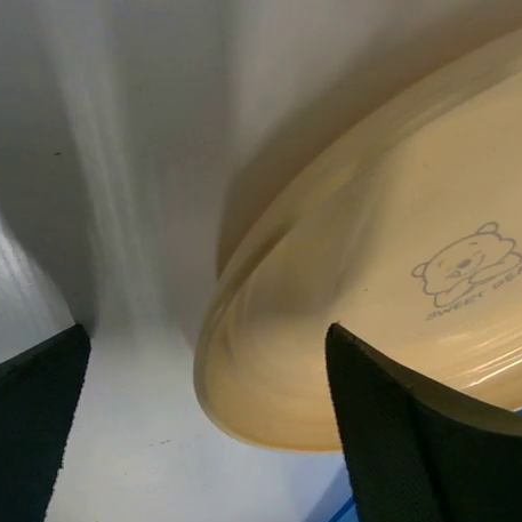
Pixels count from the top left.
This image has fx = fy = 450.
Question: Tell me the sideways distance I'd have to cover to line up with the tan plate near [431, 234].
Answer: Relative to the jaws, the side-to-side position of the tan plate is 7.0 centimeters to the right.

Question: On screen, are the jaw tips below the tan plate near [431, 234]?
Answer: Yep.

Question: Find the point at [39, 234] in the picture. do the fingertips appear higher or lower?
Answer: The fingertips are lower in the picture.

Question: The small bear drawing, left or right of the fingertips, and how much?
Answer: Lining my fingers up with the small bear drawing takes a sideways move of 9.4 centimeters to the right.

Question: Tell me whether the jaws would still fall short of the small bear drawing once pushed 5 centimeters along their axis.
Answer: nope

